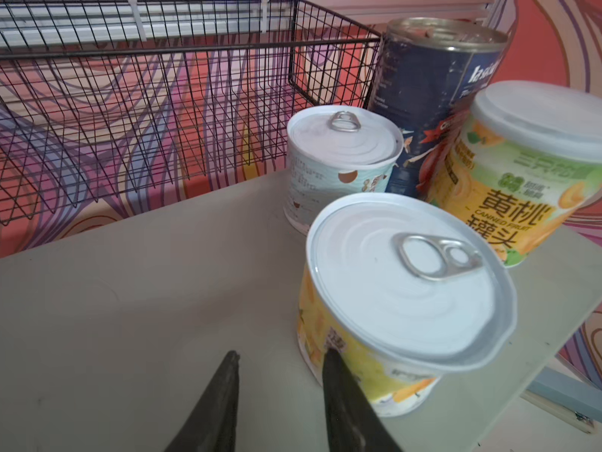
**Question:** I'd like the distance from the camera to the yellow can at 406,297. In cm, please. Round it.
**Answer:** 9

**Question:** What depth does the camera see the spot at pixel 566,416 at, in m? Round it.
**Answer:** 0.44

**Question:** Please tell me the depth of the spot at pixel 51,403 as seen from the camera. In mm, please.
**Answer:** 107

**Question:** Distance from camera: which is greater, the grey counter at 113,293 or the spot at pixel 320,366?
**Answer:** grey counter at 113,293

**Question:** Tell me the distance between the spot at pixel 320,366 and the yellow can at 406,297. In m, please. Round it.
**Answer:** 0.05

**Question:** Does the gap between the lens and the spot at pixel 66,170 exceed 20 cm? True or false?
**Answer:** True.

